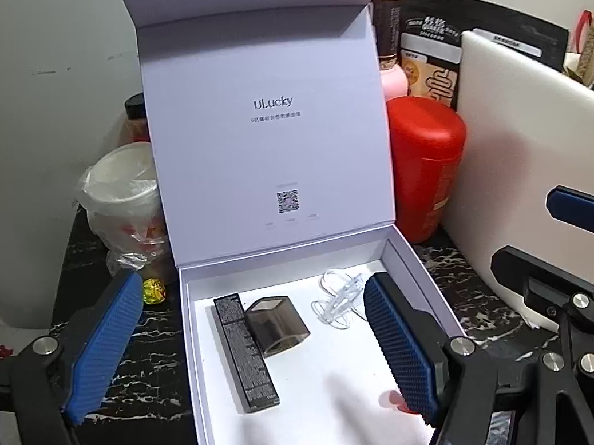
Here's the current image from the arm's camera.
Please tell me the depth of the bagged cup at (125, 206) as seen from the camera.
11.6 inches
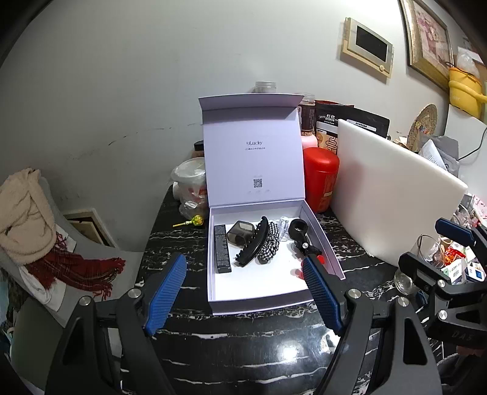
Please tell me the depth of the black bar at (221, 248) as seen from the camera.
14.4 inches
